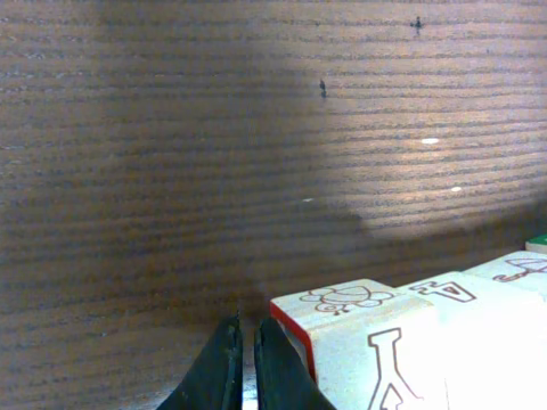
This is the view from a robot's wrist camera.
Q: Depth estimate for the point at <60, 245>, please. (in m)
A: Roughly 0.086 meters from the viewpoint.
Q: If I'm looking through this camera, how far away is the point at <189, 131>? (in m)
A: It's 0.095 meters away.
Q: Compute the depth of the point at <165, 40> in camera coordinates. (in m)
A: Looks like 0.092 meters.
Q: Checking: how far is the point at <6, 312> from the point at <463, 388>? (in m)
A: Approximately 0.107 meters.
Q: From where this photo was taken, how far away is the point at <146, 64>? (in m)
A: 0.091 meters or so.
